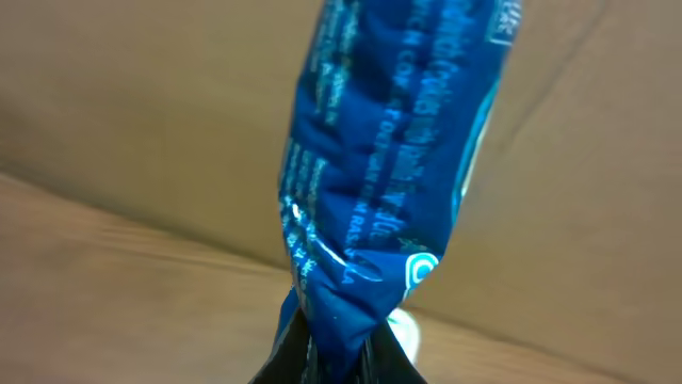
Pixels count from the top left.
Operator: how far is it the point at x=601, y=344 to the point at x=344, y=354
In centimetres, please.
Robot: 47.0 centimetres
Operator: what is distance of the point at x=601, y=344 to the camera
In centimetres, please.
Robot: 39.6 centimetres
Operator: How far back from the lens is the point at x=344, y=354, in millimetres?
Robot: 69 millimetres
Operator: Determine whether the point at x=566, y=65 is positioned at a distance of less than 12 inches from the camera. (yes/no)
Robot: yes
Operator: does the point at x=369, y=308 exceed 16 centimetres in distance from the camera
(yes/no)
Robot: no
